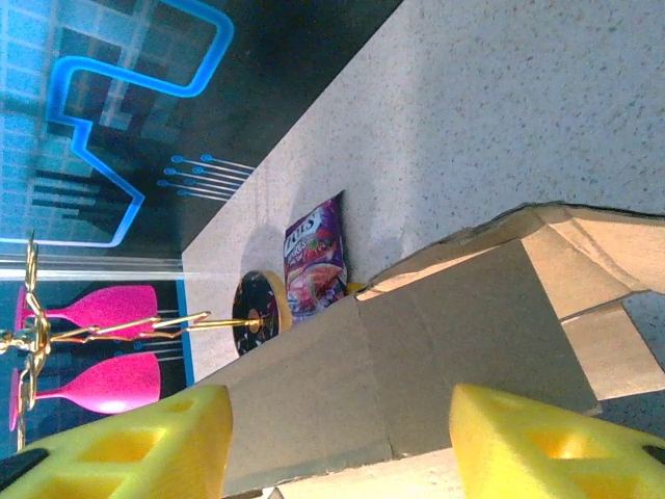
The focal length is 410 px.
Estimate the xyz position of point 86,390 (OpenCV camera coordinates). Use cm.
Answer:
(-33.7, 18.6, 54.9)

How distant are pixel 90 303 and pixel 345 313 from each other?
1.904 ft

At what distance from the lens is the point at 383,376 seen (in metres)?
0.110

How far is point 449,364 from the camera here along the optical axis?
10.1 centimetres

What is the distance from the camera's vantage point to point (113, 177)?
63.1cm

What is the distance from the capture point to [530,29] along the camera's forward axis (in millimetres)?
330

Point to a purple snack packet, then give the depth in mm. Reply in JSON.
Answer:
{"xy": [314, 256], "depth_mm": 472}

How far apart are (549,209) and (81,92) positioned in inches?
21.26

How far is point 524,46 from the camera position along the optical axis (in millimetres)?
333

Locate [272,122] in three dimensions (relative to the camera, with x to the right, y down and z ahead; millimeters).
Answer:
(-88, -189, 585)

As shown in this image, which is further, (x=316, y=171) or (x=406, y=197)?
(x=316, y=171)

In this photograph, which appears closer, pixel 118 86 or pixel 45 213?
pixel 118 86

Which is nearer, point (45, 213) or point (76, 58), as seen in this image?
point (76, 58)

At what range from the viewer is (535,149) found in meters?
0.323

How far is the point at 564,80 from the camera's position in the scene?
307 millimetres

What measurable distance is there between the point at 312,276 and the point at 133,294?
0.322 metres

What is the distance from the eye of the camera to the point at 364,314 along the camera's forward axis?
0.120m

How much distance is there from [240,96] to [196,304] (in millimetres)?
489
